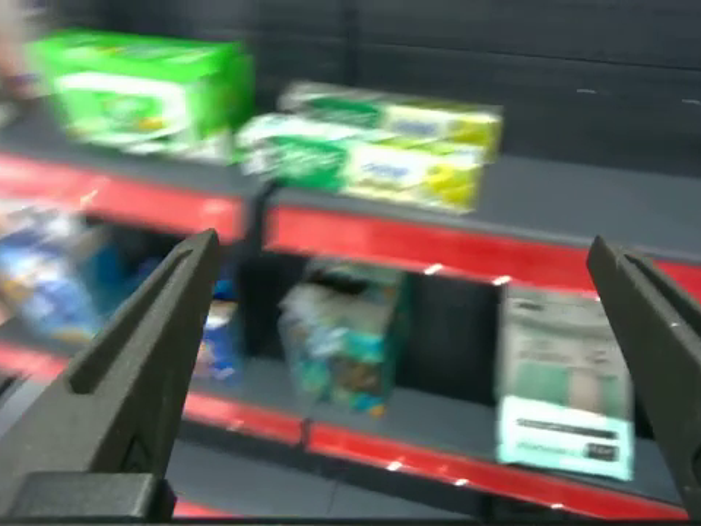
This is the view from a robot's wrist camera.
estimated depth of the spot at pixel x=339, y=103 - 0.488 m
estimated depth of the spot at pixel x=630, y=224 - 0.407 m
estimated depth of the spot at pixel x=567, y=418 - 0.628 m
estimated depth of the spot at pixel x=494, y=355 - 0.761 m
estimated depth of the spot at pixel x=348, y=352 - 0.607 m
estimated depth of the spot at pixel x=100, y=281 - 0.738 m
